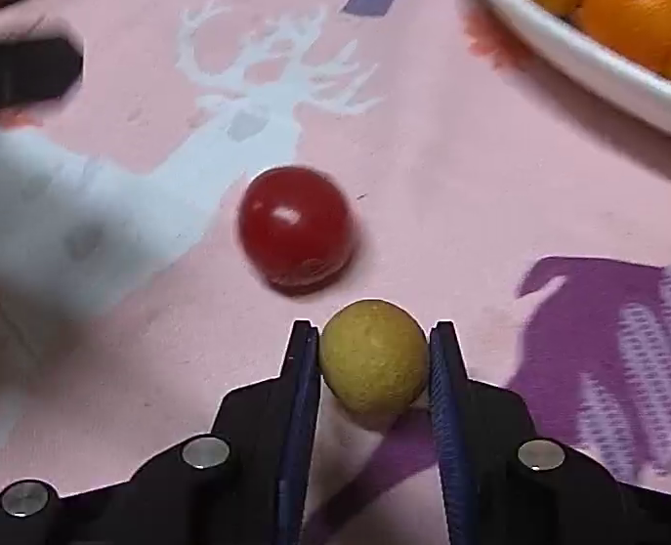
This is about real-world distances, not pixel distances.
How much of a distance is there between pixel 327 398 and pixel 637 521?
0.274ft

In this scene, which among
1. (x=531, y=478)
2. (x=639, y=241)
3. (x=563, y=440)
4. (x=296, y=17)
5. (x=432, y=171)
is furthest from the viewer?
(x=296, y=17)

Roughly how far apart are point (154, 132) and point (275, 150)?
0.046m

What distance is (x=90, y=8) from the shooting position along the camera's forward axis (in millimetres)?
246

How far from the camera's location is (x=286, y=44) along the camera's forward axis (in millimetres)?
217

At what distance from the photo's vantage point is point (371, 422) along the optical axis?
0.138m

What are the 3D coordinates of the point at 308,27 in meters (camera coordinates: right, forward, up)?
(-0.012, 0.222, 0.095)

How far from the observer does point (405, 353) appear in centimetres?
11.7

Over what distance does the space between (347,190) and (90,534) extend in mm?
124

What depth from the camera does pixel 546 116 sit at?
0.596 ft

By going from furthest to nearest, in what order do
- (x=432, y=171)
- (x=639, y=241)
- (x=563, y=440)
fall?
(x=432, y=171) → (x=639, y=241) → (x=563, y=440)

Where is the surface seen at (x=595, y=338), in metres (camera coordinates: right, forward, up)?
(0.064, 0.140, -0.018)

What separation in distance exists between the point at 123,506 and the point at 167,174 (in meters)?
0.133

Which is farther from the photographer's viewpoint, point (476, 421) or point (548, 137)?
point (548, 137)

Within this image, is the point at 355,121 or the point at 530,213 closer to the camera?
the point at 530,213

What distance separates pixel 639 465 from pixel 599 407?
18 millimetres

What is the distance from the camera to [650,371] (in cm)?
13.3

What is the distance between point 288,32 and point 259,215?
0.353ft

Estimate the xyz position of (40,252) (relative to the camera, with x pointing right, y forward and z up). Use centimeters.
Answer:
(-9.2, 17.2, 0.4)

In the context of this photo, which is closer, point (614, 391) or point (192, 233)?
point (614, 391)

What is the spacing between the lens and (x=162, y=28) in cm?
23.0

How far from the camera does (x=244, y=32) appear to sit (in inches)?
8.82

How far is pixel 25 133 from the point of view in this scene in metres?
0.203
